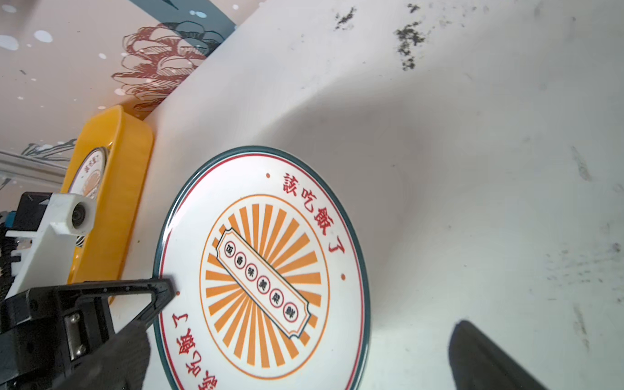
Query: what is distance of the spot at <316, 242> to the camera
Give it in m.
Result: 0.196
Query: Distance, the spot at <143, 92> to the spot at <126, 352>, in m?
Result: 0.621
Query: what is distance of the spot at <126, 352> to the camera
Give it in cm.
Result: 8.6
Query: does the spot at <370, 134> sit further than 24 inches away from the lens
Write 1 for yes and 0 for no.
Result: 0
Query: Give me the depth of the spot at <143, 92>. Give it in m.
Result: 0.584
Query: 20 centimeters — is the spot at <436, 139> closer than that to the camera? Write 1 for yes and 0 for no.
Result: 0
